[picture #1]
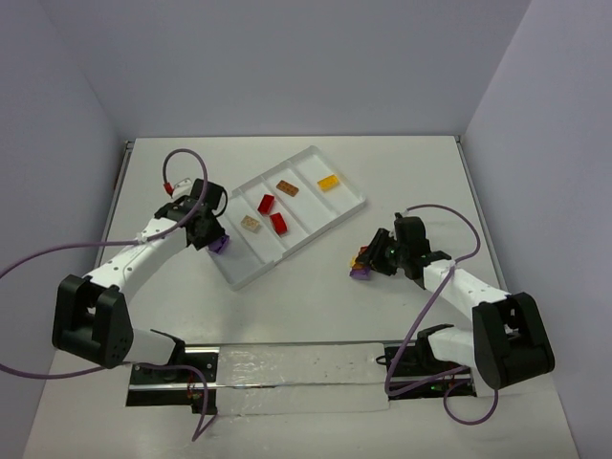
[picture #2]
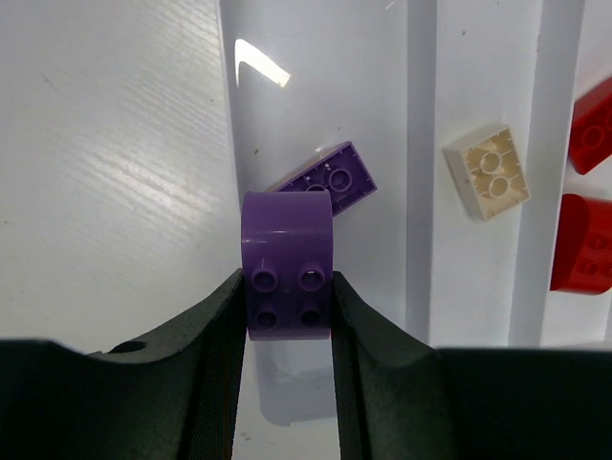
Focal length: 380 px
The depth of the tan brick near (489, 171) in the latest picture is 21.5 centimeters.
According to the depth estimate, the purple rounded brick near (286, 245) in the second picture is 12.5 centimeters from the camera.
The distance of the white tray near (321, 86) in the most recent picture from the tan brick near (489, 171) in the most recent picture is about 10.9 centimeters.
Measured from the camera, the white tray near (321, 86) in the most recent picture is 21.3 centimeters away.
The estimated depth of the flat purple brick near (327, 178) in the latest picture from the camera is 21.2 centimeters.
